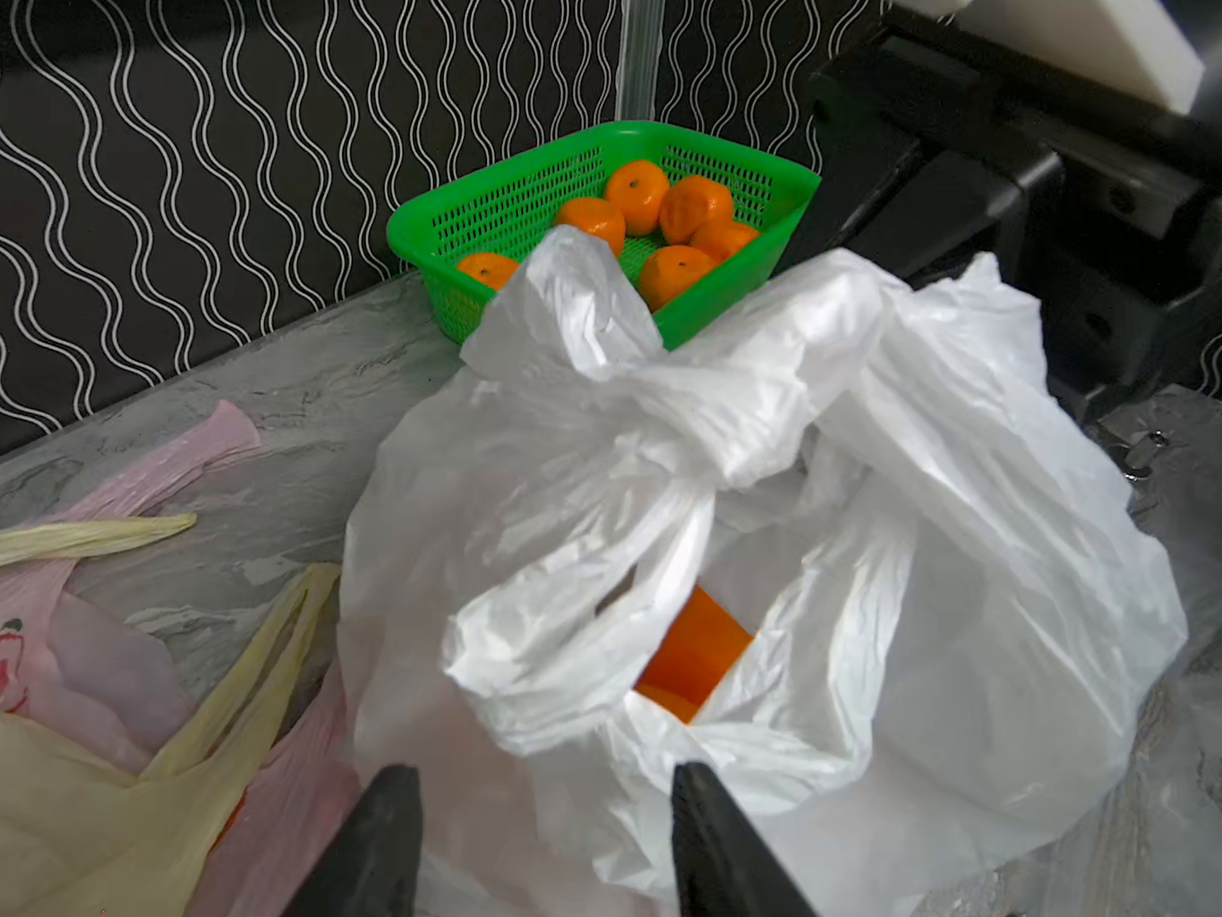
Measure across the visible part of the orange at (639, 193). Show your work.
True span ≈ 7.2 cm
Opposite edges: (622, 166), (658, 222)
Span in the image = √((658 - 622)² + (222 - 166)²) = 67 px
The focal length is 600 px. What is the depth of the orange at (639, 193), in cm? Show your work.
Distance = focal length · true span / span in the image = 600 · 7.2 / 67 = 64.5 cm
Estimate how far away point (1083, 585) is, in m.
0.12
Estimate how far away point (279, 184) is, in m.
0.55
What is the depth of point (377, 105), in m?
0.58
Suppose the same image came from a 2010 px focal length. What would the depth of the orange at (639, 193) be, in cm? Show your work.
Distance = focal length · true span / span in the image = 2010 · 7.2 / 67 = 216.0 cm
